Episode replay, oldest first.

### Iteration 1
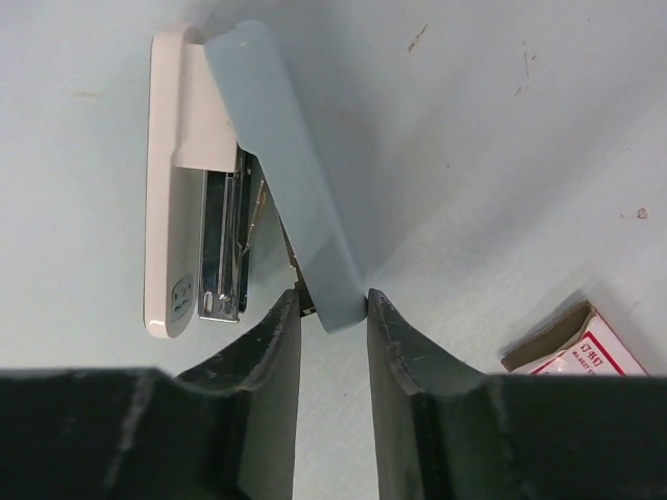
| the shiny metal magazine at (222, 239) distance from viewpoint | 142 millimetres |
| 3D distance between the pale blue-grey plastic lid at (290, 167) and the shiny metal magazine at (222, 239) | 36 millimetres |
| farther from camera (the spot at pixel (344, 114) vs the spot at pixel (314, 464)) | The spot at pixel (314, 464) |

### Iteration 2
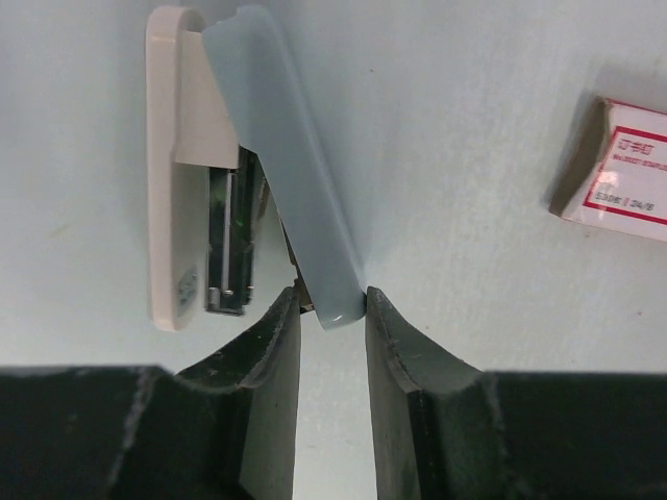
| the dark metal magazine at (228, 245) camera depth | 139 millimetres |
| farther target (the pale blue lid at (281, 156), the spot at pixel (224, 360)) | The pale blue lid at (281, 156) |
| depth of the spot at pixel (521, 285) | 158 millimetres |
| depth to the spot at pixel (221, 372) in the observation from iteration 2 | 76 millimetres |
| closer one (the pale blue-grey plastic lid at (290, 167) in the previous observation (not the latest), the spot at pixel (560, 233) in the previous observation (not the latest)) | The pale blue-grey plastic lid at (290, 167) in the previous observation (not the latest) |
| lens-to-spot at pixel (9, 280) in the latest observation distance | 174 millimetres |
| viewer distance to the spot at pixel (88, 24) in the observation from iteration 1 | 145 millimetres |
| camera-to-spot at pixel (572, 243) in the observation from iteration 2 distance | 151 millimetres |
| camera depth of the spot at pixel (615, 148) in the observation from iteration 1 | 144 millimetres |
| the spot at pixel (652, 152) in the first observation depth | 144 millimetres |
